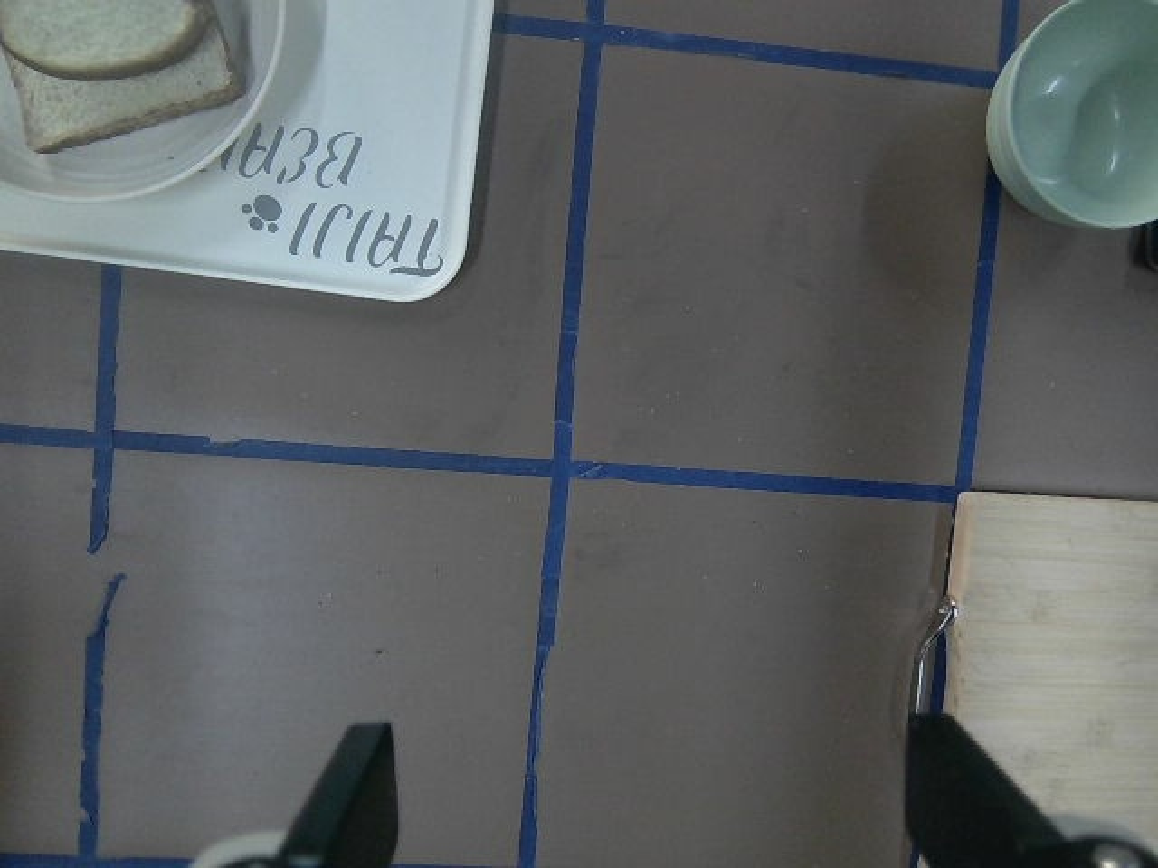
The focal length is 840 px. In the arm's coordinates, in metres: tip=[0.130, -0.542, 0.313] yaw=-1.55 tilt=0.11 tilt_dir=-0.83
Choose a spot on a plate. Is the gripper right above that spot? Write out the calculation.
Plate: pixel (147, 161)
Where the gripper would land: (559, 528)
Error right in the image: about -0.213 m
Error up in the image: about 0.201 m
Image right, in the arm's axes = (cos(yaw), sin(yaw)) = (cos(-1.55), sin(-1.55)) = (0.021, -1.000)
Image up, in the arm's axes = (-sin(yaw), cos(yaw)) = (1.000, 0.021)
Move = error right * image right + error up * image up = -0.213 * (0.021, -1.000) + 0.201 * (1.000, 0.021) = (0.197, 0.217) m
Target = tip + move = (0.130, -0.542) + (0.197, 0.217) = (0.327, -0.325) m
Distance to move = sqrt(0.197^2 + 0.217^2) = 0.293 m
Lined up (within 0.02 m)? 0.293 >= 0.02, so no
